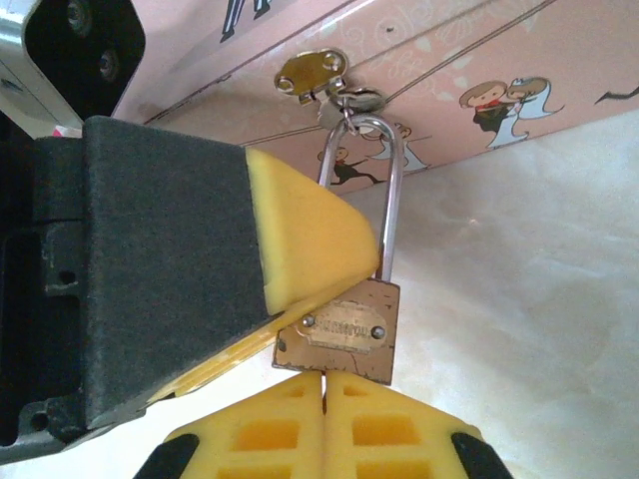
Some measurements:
### What are the camera-frame x, y, z coordinates of the small brass padlock, in centimeters? The axes are x right, y up, z forward.
(0.5, -2.4, 9.4)

### Give the silvery shackle's location relative to the fingertip point as (x, y, z) in centimeters; axes follow the camera with x right, y up, z forward.
(2.0, 5.0, 1.8)

